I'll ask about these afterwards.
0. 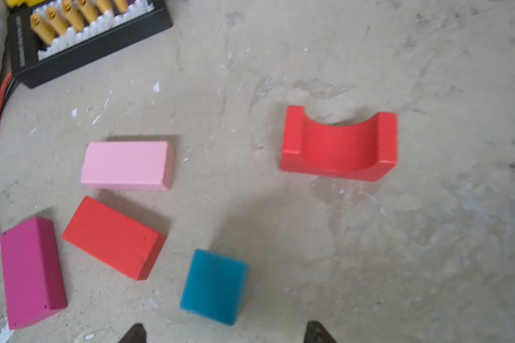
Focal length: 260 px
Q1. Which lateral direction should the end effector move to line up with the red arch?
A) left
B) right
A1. B) right

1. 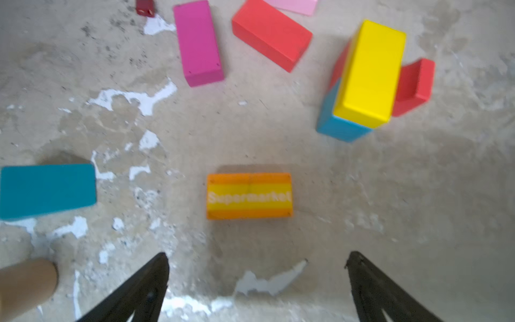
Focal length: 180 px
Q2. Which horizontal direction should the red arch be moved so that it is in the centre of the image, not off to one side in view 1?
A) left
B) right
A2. A) left

